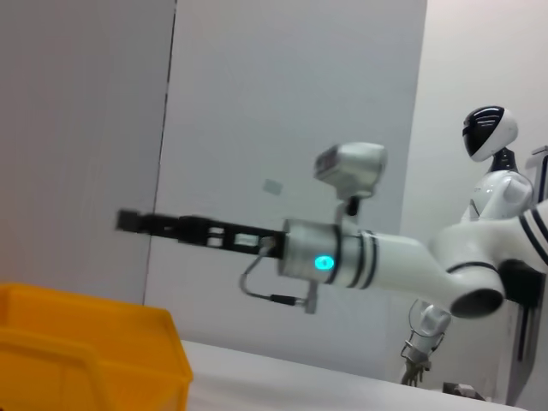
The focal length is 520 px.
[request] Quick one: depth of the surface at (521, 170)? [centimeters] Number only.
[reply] 216.4
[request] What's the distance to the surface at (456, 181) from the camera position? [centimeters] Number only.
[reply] 226.8
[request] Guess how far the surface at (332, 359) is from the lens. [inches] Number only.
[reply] 31.9
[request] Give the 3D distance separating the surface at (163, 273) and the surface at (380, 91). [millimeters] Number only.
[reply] 454
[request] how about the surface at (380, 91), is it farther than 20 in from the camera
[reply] Yes.
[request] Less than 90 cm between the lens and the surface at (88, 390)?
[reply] Yes.
